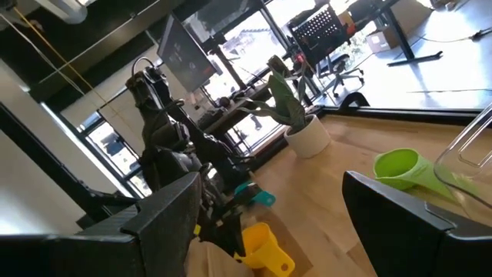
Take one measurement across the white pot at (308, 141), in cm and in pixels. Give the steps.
Actual span ~ 9.4 cm
Opposite edges: (292, 148), (323, 127)
Span in pixels = sqrt((323 - 292)**2 + (148 - 127)**2) = 37 px
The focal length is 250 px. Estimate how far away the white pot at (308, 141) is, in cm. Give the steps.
Distance = focal length * actual span / span in pixels = 250 * 9.4 / 37 = 63.5 cm
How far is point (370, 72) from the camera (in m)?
3.634
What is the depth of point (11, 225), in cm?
250.1
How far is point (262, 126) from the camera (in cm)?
278.2
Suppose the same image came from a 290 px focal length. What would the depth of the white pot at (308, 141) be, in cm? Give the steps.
Distance = focal length * actual span / span in pixels = 290 * 9.4 / 37 = 73.7 cm
